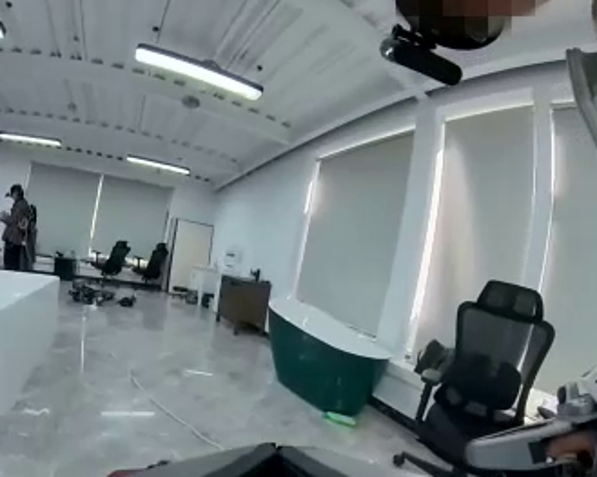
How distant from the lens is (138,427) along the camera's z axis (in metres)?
1.06

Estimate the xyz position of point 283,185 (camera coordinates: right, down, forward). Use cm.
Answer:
(-22.0, -82.2, 436.3)

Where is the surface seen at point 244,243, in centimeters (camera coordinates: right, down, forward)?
(-100.6, 8.3, 507.0)

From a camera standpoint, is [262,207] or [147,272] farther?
[147,272]

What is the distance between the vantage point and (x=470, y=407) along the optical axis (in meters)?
1.17

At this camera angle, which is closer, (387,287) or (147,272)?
(387,287)

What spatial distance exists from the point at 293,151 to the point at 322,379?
3514 millimetres

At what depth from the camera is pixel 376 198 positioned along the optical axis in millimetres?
2880

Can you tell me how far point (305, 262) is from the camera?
358.9 cm

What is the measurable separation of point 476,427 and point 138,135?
5808mm

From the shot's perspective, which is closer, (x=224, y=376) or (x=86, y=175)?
(x=224, y=376)

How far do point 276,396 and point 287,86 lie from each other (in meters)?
3.16

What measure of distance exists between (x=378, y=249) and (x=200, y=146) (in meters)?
3.94

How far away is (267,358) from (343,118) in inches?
111.45

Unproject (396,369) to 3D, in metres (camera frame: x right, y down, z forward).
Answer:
(0.799, 0.992, 1.932)

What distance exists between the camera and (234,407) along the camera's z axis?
1542 mm

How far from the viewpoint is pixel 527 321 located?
1172mm

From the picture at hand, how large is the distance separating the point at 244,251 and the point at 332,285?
2.40 metres

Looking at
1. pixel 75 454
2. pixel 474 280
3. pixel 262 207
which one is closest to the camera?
pixel 75 454

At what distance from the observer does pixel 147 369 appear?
178.9 cm

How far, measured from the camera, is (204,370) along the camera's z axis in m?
2.03

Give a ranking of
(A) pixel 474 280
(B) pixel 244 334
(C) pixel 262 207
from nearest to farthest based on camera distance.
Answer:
(A) pixel 474 280, (B) pixel 244 334, (C) pixel 262 207

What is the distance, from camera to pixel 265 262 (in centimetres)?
428.3
